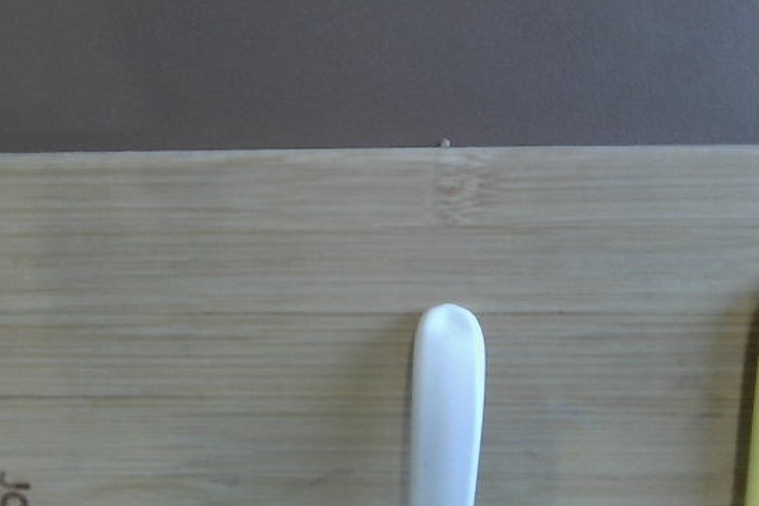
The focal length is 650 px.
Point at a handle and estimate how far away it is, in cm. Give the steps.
Pixel: (449, 353)
Edges: (410, 431), (480, 434)
Size in the image = √((480 − 410)² + (434 − 431)²) = 70 px
Physical size ≈ 1.7 cm
Distance from the camera = focal length × physical size ÷ size in the image = 650 × 1.7 ÷ 70 = 15.8 cm
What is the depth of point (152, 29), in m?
0.176
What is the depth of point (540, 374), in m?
0.168
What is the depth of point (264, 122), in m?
0.178
